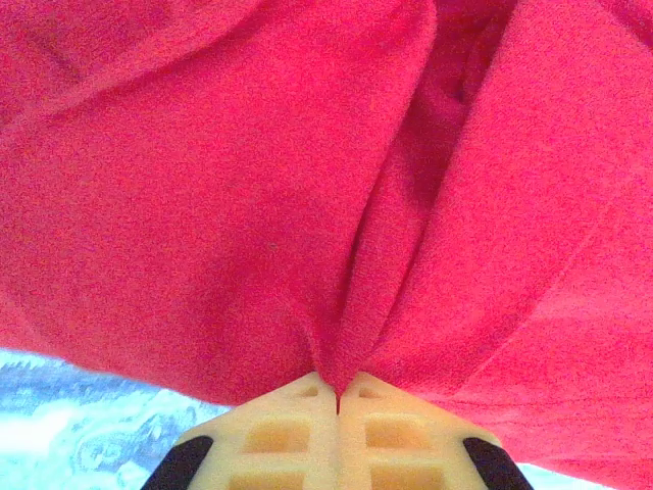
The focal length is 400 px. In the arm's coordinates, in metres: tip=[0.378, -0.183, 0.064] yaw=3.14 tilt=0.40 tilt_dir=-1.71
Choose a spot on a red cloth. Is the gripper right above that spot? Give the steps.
Red cloth: pixel (257, 194)
Going straight down, the gripper lands at: (333, 365)
Gap right in the image ≈ -0.020 m
Gap up in the image ≈ 0.048 m
Image right, in the arm's axes = (cos(yaw), sin(yaw)) = (cos(3.14), sin(3.14)) = (-1.000, 0.002)
Image up, in the arm's axes = (-sin(yaw), cos(yaw)) = (-0.002, -1.000)
Move = gap right * image right + gap up * image up = -0.020 * (-1.000, 0.002) + 0.048 * (-0.002, -1.000) = (0.020, -0.048) m
Target = tip + move = (0.378, -0.183) + (0.020, -0.048) = (0.398, -0.231) m
Distance to move = sqrt(0.020^2 + (-0.048)^2) = 0.052 m
Lined up (within 0.02 m)? 0.052 >= 0.02, so no
